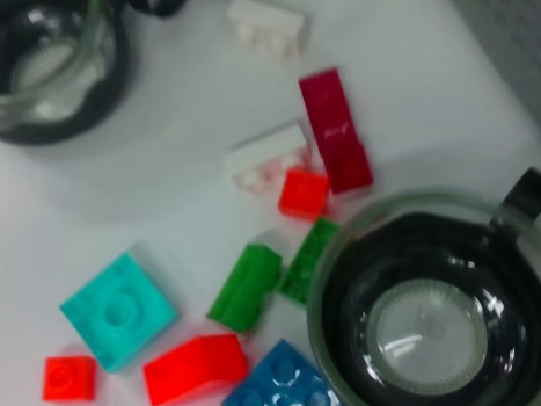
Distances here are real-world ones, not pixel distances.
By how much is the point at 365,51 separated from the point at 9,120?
14.1cm

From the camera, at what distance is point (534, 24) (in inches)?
8.46

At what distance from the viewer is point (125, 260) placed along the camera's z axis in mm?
260

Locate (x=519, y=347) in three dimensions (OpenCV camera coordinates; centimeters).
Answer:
(7.9, 4.6, 22.6)

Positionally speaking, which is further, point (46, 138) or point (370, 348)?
point (46, 138)

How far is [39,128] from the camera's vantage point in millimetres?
273

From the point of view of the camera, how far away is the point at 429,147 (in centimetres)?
26.6

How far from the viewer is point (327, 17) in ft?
0.965

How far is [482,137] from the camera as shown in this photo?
0.265m

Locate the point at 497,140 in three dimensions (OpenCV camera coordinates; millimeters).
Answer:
(84, -23, 263)

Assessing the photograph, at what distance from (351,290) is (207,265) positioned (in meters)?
0.057

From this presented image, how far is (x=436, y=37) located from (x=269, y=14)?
6.8cm

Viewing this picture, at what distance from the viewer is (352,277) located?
0.774 feet

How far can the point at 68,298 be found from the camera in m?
0.259

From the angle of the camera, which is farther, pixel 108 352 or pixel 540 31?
pixel 108 352

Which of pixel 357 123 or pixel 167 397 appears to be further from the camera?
pixel 357 123

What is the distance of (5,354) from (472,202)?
176 millimetres

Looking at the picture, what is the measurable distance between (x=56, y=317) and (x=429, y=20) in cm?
18.6

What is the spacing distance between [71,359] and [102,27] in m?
0.123

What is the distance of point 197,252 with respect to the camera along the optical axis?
265 mm

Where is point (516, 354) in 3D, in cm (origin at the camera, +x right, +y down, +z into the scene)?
(7.9, 4.8, 22.6)
